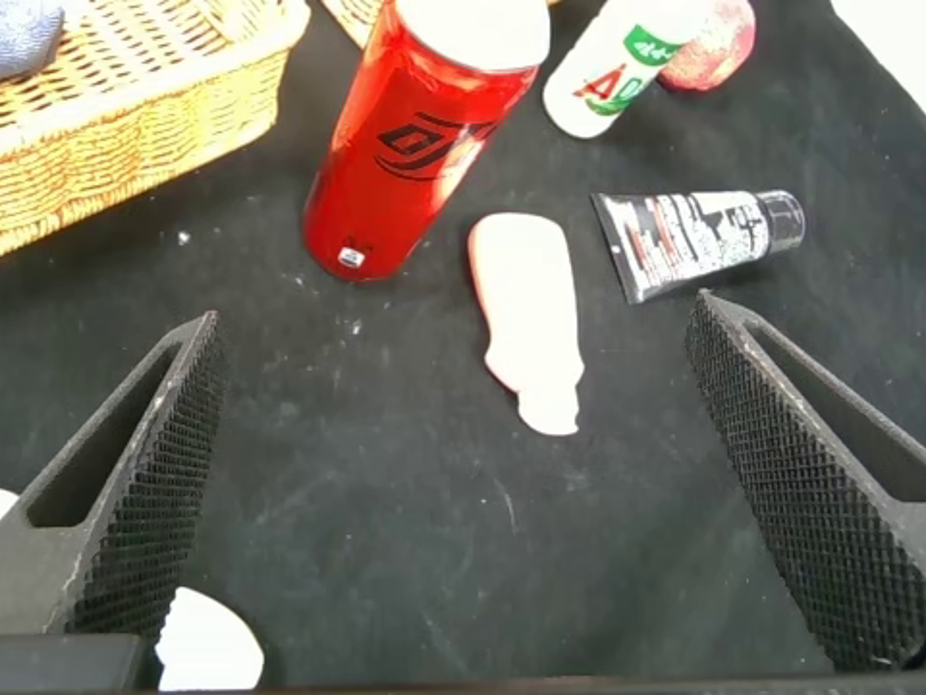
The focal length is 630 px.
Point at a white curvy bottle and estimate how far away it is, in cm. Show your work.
Location: (519, 250)
Endpoints: (513, 214), (545, 434)
Size in the image = √((545 - 513)² + (434 - 214)²) = 222 px
Actual size ≈ 11.6 cm
Distance from the camera = focal length × actual size / size in the image = 630 × 11.6 / 222 = 32.9 cm
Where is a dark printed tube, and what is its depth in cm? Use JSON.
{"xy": [691, 234], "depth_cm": 38.3}
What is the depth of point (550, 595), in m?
0.28
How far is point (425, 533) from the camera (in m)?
0.27
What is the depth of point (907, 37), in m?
0.59
